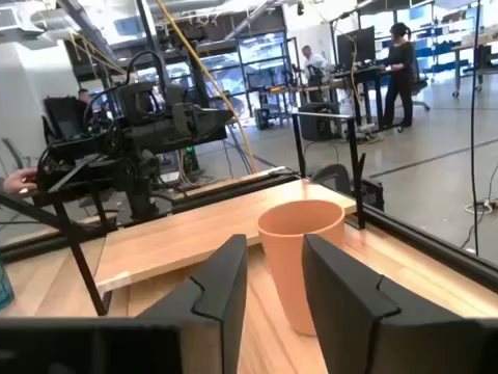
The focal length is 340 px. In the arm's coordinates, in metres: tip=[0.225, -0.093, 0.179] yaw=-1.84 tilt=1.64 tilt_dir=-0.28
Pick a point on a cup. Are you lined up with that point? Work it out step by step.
Cup: pixel (297, 218)
Spot straight below the gripper: below the picture
Error right in the picture ≈ 0.025 m
Error up in the picture ≈ 0.241 m
Picture right, in the arm's axes = (cos(yaw), sin(yaw)) = (cos(-1.84), sin(-1.84)) = (-0.266, -0.964)
Picture up, in the arm's axes = (-sin(yaw), cos(yaw)) = (0.964, -0.266)
Move = error right · picture right + error up · picture up = 0.025 · (-0.266, -0.964) + 0.241 · (0.964, -0.266) = (0.226, -0.088) m
Goal = tip + move = (0.225, -0.093) + (0.226, -0.088) = (0.451, -0.181) m
Length of the move = √(0.226² + (-0.088)²) = 0.243 m
Lined up (within 0.02 m)? 0.243 ≥ 0.02, so no
